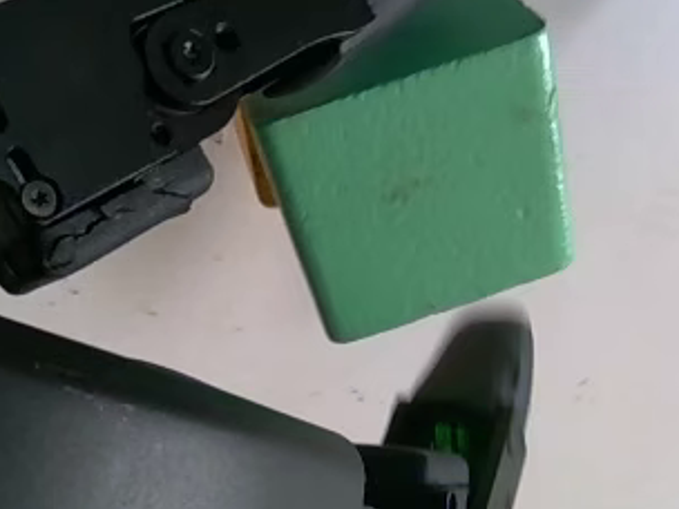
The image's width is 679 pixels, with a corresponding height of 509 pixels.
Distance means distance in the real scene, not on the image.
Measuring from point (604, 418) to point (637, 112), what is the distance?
0.165 m

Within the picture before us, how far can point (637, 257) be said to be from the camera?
370 mm

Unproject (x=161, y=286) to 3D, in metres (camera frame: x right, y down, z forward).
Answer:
(-0.066, 0.012, 0.324)

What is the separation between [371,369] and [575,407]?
4.22 inches

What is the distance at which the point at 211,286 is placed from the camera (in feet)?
1.078

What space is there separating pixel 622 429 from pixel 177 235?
24.7 centimetres

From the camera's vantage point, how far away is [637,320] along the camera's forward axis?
391 millimetres

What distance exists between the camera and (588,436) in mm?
432

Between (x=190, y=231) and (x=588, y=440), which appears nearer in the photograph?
(x=190, y=231)

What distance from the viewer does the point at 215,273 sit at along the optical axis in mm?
325

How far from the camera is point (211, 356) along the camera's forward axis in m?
0.349

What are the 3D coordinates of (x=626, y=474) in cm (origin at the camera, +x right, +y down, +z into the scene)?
(14.5, 11.1, 45.6)

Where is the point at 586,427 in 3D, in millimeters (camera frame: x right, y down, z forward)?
(117, 82, 427)

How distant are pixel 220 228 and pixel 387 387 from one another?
0.114m

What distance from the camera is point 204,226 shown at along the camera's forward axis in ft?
1.024

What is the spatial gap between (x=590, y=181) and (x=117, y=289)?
183mm

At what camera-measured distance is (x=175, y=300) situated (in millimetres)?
329

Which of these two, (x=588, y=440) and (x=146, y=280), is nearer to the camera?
(x=146, y=280)

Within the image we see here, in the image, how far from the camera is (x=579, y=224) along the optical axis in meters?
0.352

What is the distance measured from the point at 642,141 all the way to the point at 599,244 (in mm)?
47
